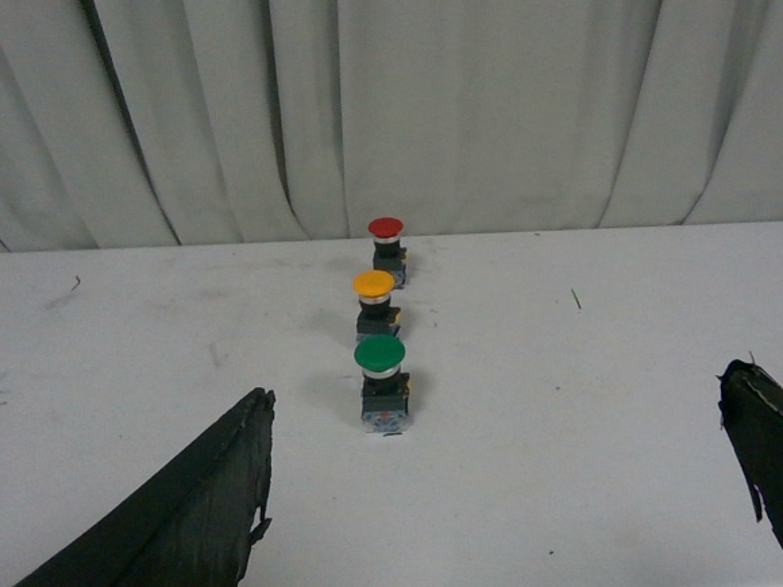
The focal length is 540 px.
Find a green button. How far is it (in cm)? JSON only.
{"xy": [380, 354], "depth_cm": 40.0}
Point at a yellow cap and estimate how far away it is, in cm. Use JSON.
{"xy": [373, 284], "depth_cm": 48.4}
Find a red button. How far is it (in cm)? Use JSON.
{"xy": [385, 228], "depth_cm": 58.6}
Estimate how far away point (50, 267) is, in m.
0.686
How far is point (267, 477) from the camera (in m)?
0.097
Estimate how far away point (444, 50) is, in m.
0.573
